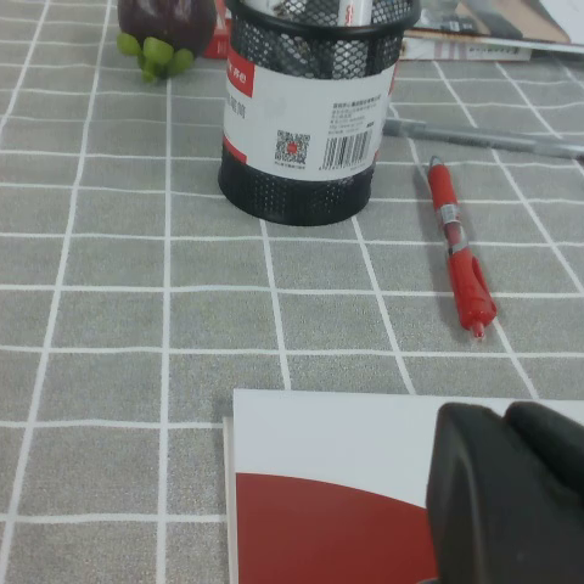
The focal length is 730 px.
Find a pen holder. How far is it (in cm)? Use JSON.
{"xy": [309, 78], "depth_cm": 32.0}
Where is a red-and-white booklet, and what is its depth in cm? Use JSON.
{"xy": [329, 469], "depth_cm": 25.5}
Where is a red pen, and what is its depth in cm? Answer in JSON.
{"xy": [477, 309], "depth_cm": 31.3}
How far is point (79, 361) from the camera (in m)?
0.292
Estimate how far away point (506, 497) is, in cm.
8.2
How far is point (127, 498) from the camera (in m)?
0.246
